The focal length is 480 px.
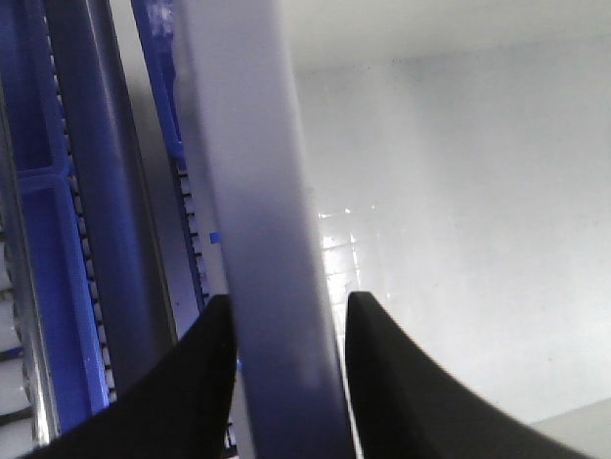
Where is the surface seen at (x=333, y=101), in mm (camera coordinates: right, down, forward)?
(18, -83, 309)

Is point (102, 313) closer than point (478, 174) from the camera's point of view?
Yes

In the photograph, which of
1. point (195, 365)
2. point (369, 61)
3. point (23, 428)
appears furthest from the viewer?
point (369, 61)

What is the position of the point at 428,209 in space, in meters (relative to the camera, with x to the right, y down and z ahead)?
(0.080, -0.013, 0.315)

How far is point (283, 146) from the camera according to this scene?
0.288ft

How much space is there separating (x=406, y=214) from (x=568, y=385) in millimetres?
169

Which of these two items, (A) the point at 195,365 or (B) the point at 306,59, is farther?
(B) the point at 306,59

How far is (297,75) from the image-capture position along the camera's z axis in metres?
0.31

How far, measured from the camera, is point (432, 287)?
1.036 ft

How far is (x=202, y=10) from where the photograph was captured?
8.4cm

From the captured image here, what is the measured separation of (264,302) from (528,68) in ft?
1.09

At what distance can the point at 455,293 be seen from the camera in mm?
318

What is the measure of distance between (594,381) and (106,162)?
14.16 inches

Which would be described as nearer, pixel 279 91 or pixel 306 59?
pixel 279 91

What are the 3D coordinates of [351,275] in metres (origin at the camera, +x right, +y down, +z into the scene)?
(0.030, 0.030, 0.315)

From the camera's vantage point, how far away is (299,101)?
315mm

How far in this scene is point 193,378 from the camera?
80 mm

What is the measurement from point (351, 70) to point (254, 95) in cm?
23.9

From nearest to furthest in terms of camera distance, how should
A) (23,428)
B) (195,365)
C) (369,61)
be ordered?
1. (195,365)
2. (23,428)
3. (369,61)

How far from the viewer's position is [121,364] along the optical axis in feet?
0.87

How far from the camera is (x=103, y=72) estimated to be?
285 mm

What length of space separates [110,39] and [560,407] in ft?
1.26

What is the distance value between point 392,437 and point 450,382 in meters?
0.01
